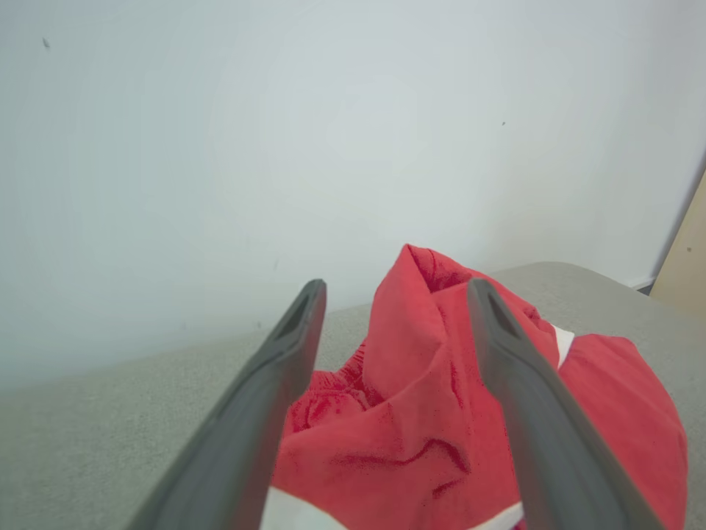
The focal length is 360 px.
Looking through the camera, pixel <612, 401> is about 21.4 cm away.
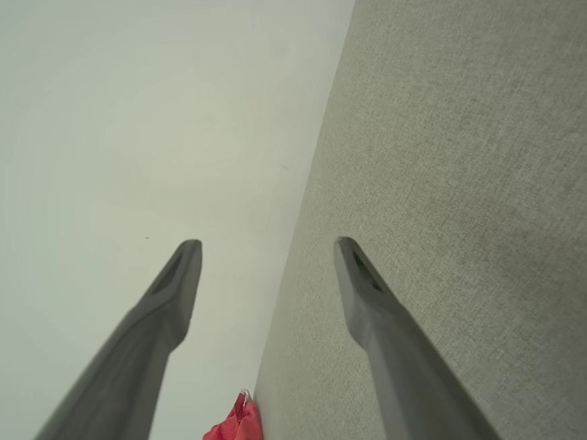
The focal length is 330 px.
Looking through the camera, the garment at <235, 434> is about 52.1 cm away.
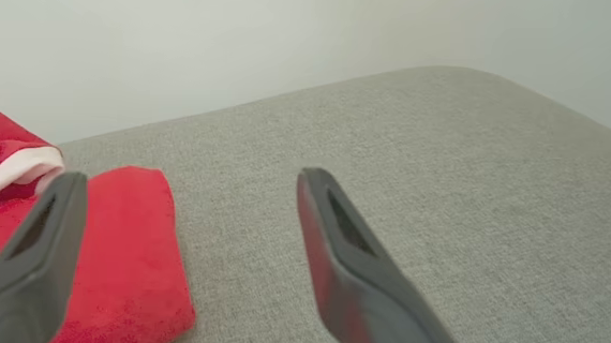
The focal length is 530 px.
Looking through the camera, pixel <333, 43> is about 63.7 cm away.
